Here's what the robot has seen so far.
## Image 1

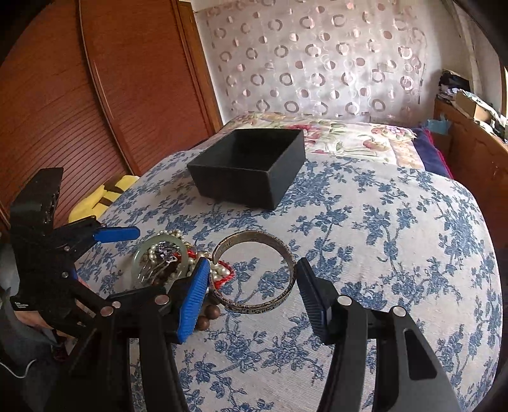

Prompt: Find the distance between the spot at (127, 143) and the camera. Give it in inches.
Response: It's roughly 30.9 inches from the lens.

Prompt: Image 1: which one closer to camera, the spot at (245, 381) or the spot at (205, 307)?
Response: The spot at (245, 381), it seems.

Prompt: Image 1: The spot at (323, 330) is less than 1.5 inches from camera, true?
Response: no

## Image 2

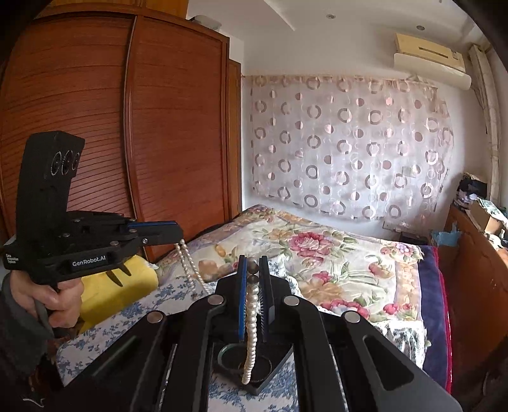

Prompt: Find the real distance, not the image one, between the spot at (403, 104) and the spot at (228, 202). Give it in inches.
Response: About 73.5 inches.

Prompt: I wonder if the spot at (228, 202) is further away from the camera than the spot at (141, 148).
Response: yes

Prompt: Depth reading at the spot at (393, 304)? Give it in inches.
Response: Looks like 25.0 inches.

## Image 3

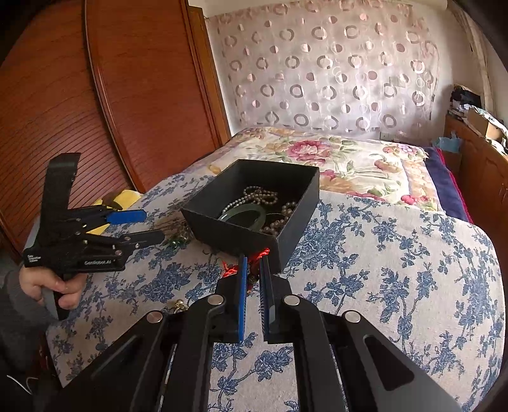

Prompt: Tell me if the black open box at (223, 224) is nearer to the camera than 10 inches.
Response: yes

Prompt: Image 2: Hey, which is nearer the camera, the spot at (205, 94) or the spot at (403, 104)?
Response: The closer one is the spot at (205, 94).

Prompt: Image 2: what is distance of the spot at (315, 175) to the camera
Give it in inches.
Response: That's 77.2 inches.

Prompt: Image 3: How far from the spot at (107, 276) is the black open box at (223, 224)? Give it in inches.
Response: I'd say 8.4 inches.

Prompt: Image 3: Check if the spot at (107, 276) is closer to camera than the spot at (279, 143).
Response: yes

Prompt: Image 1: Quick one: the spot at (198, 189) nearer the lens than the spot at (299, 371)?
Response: no

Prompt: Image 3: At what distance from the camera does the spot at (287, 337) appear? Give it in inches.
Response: The depth is 2.6 inches.

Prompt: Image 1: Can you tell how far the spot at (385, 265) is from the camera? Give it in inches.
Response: The spot at (385, 265) sits about 5.8 inches away.

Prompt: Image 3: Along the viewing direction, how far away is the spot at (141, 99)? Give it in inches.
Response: Roughly 29.6 inches.

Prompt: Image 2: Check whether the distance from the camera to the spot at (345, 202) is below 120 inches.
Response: yes

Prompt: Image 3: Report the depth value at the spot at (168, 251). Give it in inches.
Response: About 9.7 inches from the camera.

